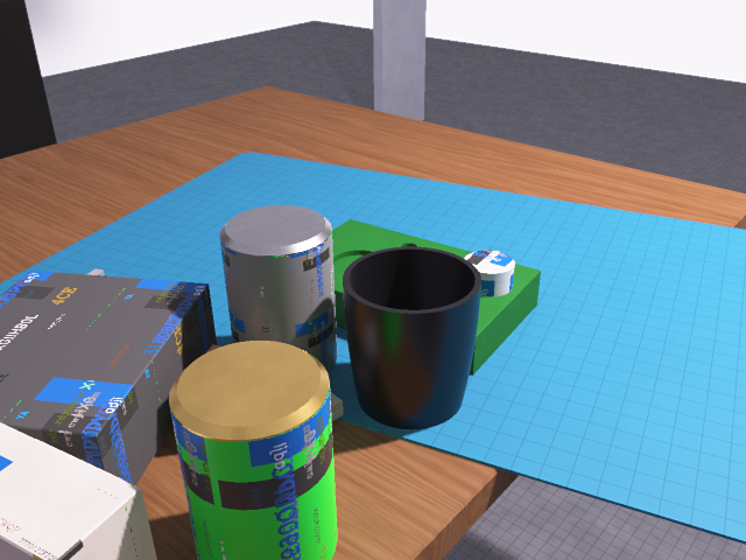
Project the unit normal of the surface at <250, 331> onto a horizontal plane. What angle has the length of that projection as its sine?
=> about 90 degrees
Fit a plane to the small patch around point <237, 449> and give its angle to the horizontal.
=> about 90 degrees
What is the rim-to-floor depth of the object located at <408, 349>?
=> about 8.6 cm
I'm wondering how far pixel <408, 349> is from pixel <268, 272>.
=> about 10.1 cm
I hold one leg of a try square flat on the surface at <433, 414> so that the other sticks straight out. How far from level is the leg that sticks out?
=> about 8 degrees
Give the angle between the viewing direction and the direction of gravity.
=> about 61 degrees
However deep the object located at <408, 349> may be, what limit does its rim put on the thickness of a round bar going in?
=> about 7.9 cm
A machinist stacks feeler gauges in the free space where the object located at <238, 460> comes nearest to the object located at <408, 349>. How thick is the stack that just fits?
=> about 7.0 cm
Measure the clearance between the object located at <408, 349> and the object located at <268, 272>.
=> about 1.7 cm
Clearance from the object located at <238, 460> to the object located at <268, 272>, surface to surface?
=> about 9.3 cm
